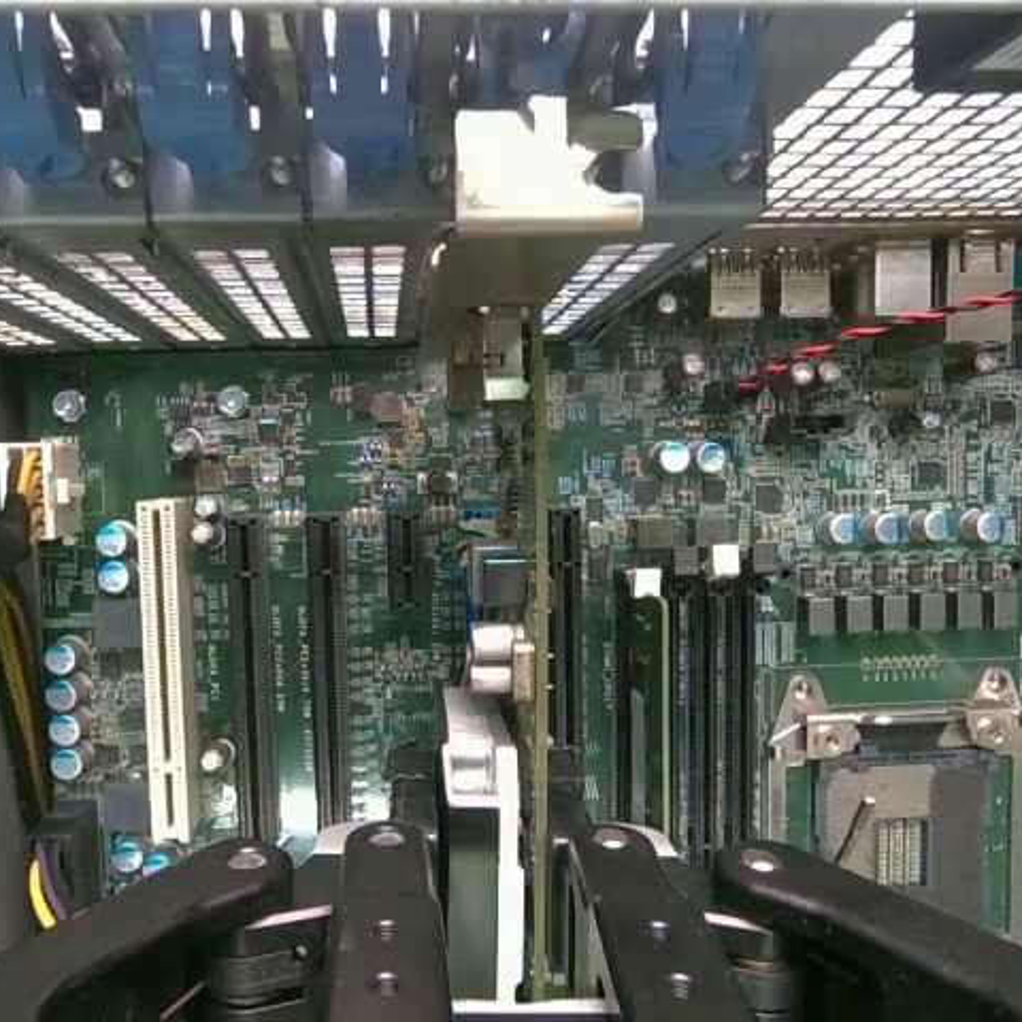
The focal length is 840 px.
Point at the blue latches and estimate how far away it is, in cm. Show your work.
Pixel: (179, 88)
Edges: (138, 104), (236, 85)
Span in pixels = sqrt((236 - 138)**2 + (104 - 85)**2) = 100 px
True span ~ 1.1 cm
Depth = focal length * true span / span in pixels = 840 * 1.1 / 100 = 9.2 cm
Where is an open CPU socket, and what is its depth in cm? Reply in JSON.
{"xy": [891, 810], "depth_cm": 23.0}
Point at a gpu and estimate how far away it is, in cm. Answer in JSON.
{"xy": [480, 778], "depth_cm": 12.8}
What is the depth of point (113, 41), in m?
0.100
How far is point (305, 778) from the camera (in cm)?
22.2
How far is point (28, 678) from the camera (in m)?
0.207
